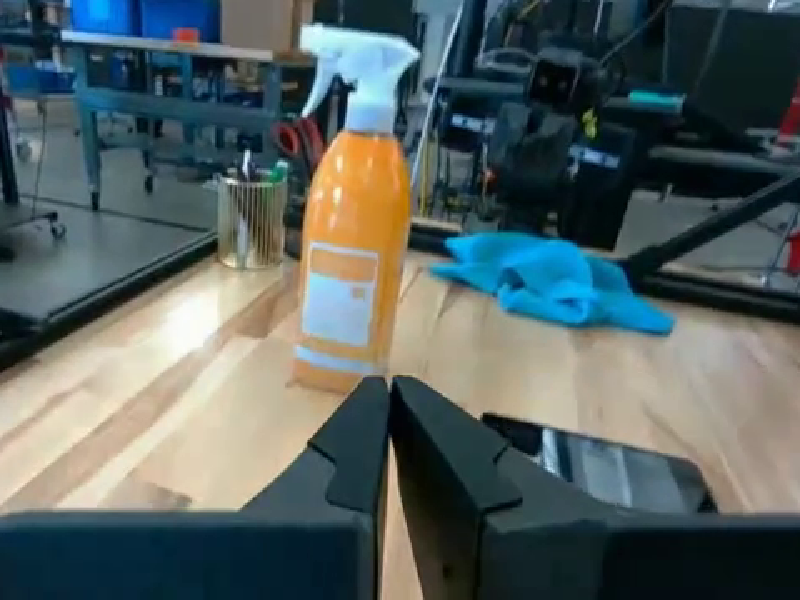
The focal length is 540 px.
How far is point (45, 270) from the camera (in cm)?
260.3
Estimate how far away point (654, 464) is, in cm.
37.8
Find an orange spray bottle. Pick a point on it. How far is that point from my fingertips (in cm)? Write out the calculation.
Where the fingertips would meet: at (391, 399), depth: about 11.0 cm
Orange spray bottle: at (357, 219), depth: about 36.1 cm
Forward = object depth - fingertip depth = 36.1 - 11.0 = 25.1 cm
Right of the fingertips: about 0.1 cm
Down from the fingertips: about -7.6 cm
Distance = sqrt(forward^2 + right^2 + down^2) = sqrt(25.1^2 + 0.1^2 + (-7.6)^2) = 26.2 cm
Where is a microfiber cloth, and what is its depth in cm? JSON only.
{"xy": [549, 282], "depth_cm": 65.5}
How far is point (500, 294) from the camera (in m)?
0.621
